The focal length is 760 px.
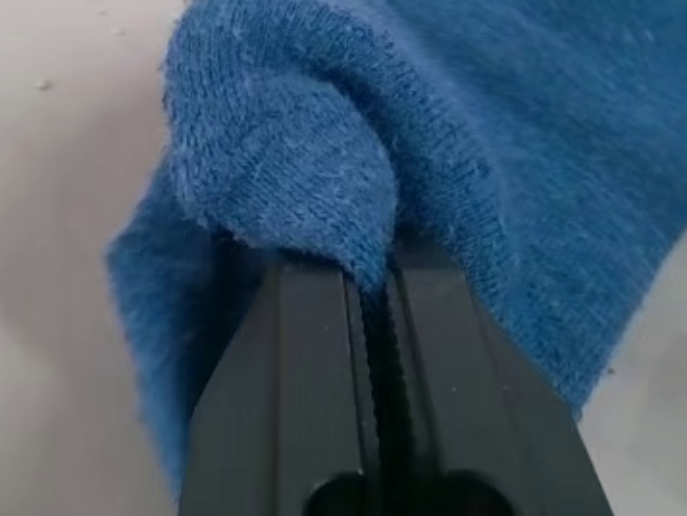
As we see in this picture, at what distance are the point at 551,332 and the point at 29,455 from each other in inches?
3.09

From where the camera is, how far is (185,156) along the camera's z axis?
0.08 meters

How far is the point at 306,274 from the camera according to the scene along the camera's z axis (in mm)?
79

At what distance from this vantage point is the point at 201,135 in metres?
0.08

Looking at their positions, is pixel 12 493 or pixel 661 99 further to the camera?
pixel 661 99

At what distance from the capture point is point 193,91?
8.5cm

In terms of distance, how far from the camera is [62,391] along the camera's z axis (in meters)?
0.10

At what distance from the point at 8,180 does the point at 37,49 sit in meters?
0.03

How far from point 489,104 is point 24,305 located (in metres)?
0.09

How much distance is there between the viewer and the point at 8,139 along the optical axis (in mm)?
116

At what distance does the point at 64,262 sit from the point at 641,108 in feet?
0.37

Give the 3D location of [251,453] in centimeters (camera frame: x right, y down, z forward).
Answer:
(-0.7, 1.6, 6.2)

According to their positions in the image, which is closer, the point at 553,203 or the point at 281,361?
the point at 281,361

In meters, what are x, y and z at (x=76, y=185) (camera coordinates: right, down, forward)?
(-0.042, -0.011, 0.116)

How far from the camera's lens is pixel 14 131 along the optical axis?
117mm

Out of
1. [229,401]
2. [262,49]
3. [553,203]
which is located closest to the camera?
[229,401]

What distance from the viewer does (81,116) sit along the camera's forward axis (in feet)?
0.40

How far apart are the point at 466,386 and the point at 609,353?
2.71 inches

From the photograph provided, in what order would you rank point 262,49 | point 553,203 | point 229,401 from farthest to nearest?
point 553,203
point 262,49
point 229,401

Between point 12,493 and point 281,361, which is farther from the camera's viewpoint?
point 12,493

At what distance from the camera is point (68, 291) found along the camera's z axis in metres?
0.11

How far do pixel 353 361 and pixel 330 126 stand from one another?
30 millimetres

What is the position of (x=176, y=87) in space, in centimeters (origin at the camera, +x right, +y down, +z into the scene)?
(-2.0, -2.0, 8.7)
